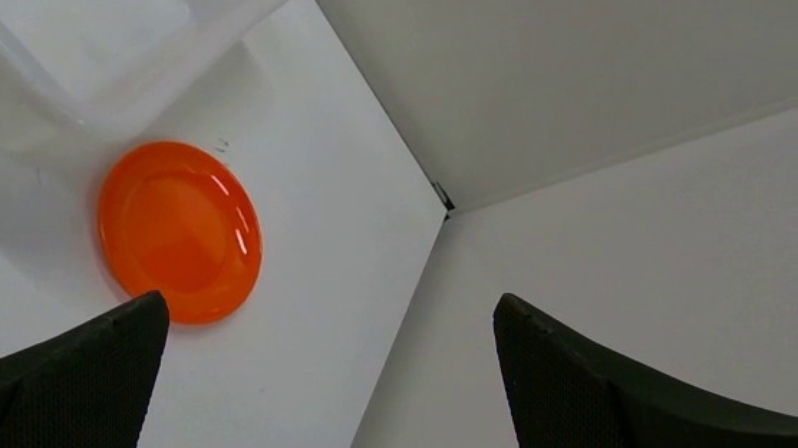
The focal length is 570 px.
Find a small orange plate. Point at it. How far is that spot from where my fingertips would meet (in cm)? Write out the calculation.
Where the fingertips would meet: pixel (329, 302), depth ≈ 14.9 cm
Small orange plate: pixel (181, 234), depth ≈ 45.6 cm
Forward = object depth - fingertip depth = 45.6 - 14.9 = 30.7 cm
Right of the fingertips ≈ -13.2 cm
Down from the fingertips ≈ -1.5 cm
Total distance = √(forward² + right² + down²) = √(30.7² + (-13.2)² + (-1.5)²) = 33.5 cm
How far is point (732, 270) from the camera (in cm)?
49.2
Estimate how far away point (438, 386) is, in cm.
59.5
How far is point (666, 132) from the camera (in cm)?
67.9
